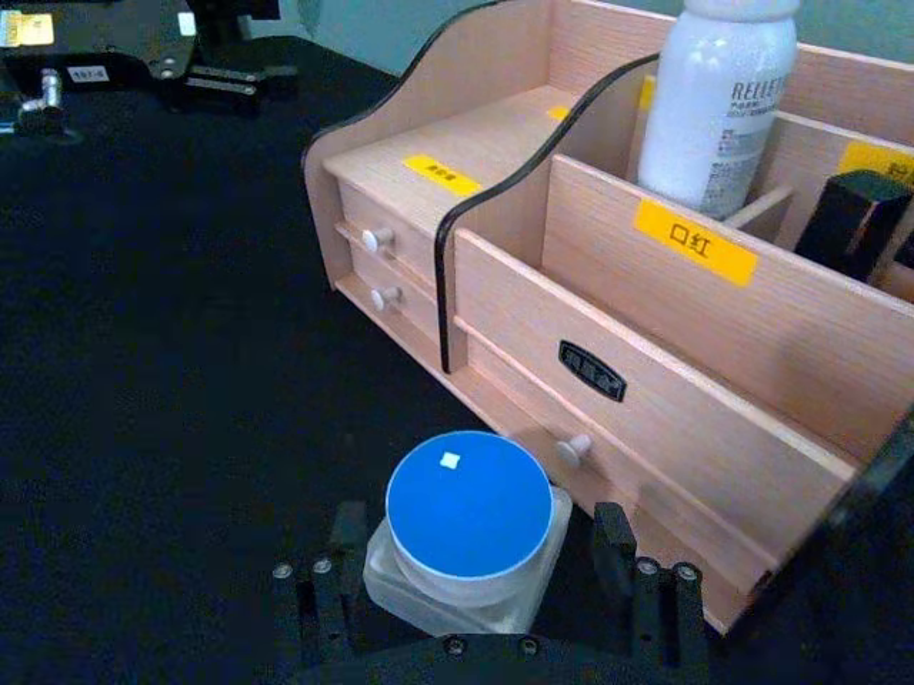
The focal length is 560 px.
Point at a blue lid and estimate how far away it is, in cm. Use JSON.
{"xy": [467, 495], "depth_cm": 18.1}
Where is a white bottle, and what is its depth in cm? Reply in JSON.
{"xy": [729, 56], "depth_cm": 18.4}
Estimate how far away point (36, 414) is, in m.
0.29
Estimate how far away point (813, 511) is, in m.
0.15
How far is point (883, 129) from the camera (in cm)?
24.0
